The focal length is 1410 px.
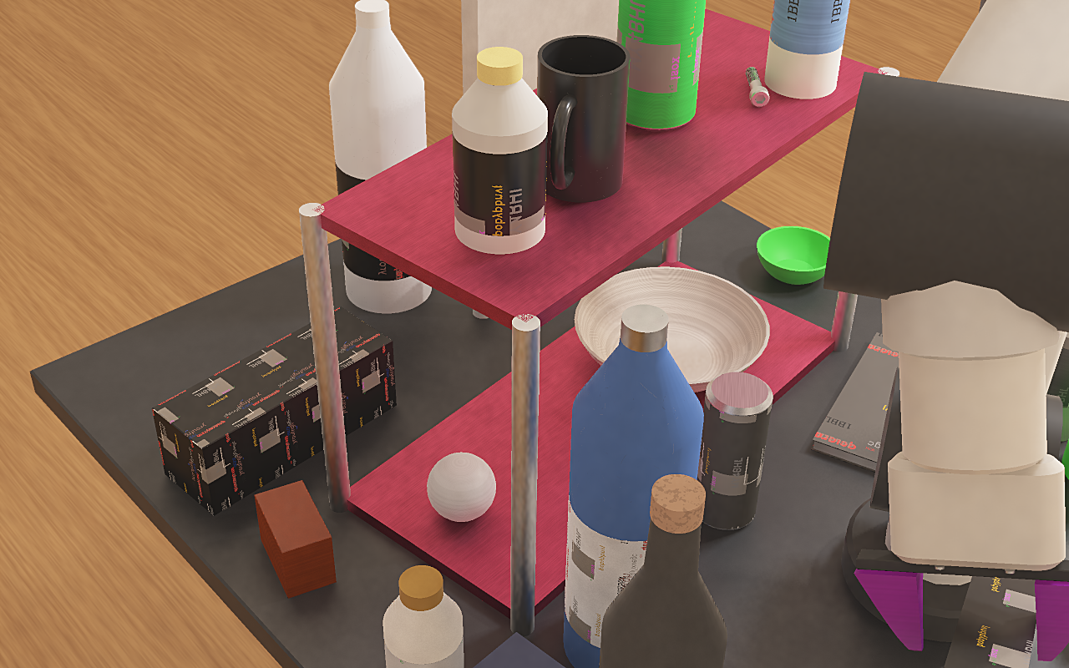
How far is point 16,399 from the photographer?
2.347 meters

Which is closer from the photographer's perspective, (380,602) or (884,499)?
(884,499)

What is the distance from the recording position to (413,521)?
46.01 inches

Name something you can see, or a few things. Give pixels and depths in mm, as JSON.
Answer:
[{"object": "bowl", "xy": [793, 254], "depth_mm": 1498}, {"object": "block", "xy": [296, 538], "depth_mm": 1096}]

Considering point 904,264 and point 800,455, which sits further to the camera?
point 800,455

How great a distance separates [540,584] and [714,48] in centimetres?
48.8

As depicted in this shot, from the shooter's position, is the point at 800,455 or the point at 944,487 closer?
the point at 944,487

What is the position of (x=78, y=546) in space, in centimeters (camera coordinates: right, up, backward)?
(-67.4, -31.4, -208.4)

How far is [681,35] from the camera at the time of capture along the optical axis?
106.6 cm

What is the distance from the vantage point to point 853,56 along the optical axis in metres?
3.396

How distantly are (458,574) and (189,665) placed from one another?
0.924 metres

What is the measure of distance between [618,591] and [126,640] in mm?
1166

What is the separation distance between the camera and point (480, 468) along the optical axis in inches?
45.06

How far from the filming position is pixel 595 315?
4.432ft

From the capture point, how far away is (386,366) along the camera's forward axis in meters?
1.267

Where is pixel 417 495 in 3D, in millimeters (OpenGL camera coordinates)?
(-99, -137, -1193)

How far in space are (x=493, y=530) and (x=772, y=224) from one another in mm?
1759

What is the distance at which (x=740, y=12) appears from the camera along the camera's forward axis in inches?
141.03
